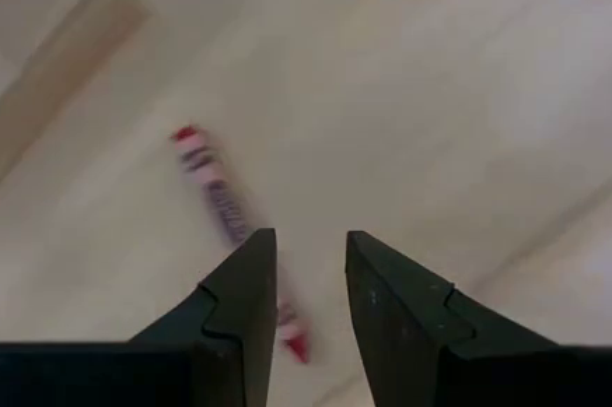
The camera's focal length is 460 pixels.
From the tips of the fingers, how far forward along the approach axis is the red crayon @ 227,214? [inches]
Around 1.9in to go.
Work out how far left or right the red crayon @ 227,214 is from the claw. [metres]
0.026m to the left.
